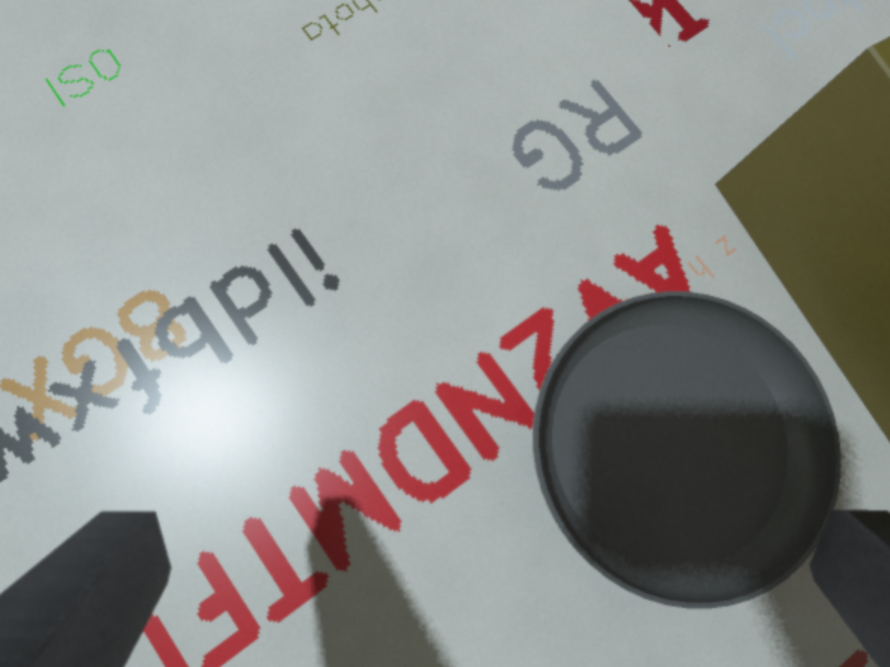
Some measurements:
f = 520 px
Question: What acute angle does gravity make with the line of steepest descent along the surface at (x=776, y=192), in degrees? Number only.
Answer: 0

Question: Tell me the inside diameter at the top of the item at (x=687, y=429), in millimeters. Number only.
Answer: 69

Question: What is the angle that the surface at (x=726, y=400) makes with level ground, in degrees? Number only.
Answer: 0

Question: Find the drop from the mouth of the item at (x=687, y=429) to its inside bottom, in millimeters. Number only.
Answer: 9

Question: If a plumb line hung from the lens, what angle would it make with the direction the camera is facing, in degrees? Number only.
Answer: 12

